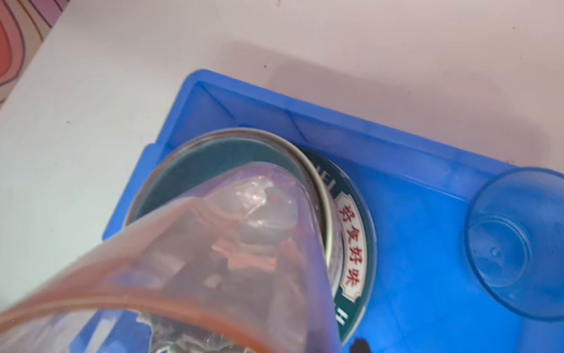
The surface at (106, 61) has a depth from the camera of 21.2 inches.
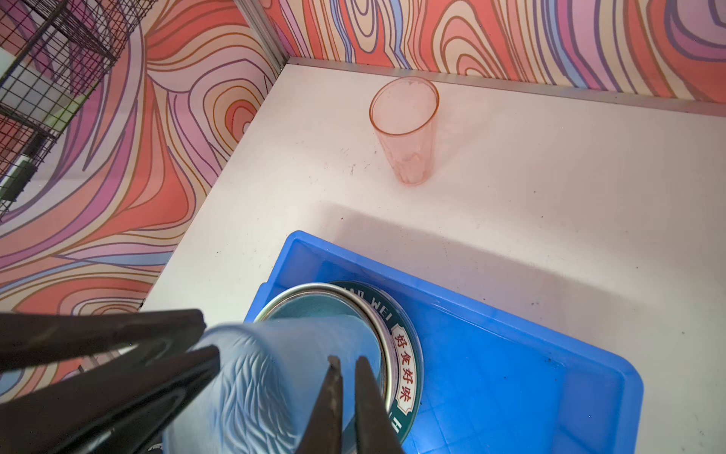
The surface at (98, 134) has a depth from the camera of 17.5 inches.
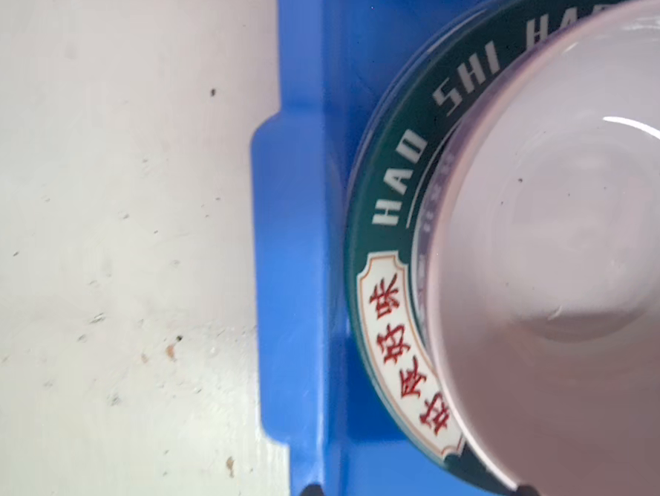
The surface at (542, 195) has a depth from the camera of 7.4 inches.
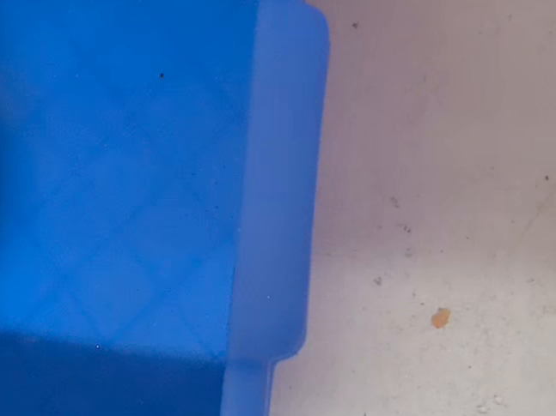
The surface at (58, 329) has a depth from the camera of 9.8 inches.
